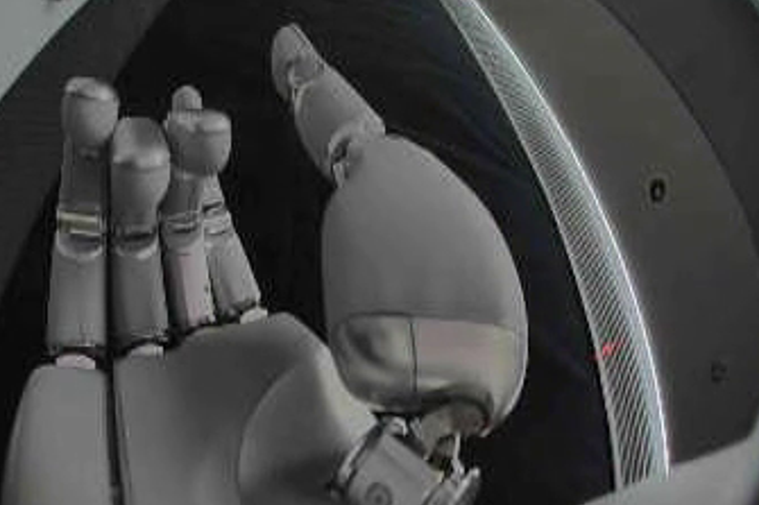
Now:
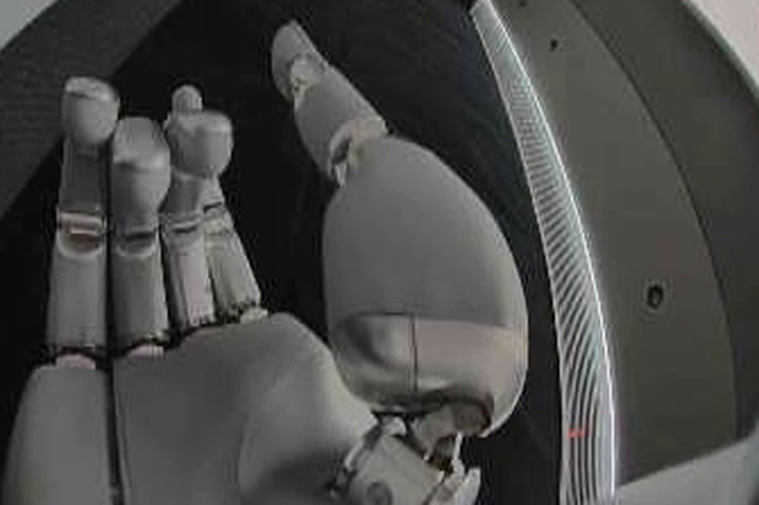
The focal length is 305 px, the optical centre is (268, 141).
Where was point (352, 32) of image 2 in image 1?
[311, 32]
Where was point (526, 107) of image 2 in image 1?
[496, 50]
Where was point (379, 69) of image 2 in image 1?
[344, 59]
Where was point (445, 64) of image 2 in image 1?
[408, 34]
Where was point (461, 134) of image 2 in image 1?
[436, 97]
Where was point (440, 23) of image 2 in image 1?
out of view
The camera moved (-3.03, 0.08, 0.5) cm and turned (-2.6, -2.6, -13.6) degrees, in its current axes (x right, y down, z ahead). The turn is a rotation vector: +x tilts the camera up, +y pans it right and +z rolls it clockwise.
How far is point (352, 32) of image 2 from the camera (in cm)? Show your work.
Same point in image 1: (311, 32)
Lens distortion: too large to triangulate
Depth by eye ~ 143.8 cm
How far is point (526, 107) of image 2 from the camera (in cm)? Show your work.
Same point in image 1: (496, 50)
Lens distortion: too large to triangulate
Depth by eye ~ 172.1 cm
